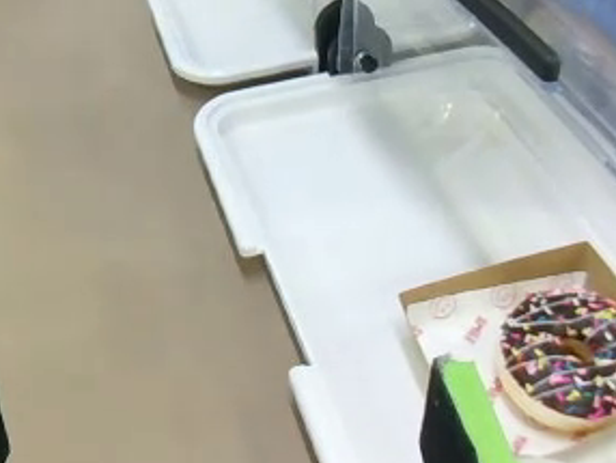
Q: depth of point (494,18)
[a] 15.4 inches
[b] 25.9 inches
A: a
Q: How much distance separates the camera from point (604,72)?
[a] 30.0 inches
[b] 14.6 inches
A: b
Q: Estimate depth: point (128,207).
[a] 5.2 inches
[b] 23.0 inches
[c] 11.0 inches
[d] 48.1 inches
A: b
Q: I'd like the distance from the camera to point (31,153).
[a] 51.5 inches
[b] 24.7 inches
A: b
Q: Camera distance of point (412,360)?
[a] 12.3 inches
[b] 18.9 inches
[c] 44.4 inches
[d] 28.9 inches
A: b
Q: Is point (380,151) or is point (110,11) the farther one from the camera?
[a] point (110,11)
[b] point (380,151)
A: a
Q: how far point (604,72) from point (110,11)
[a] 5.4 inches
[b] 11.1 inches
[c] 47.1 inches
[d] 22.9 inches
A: d
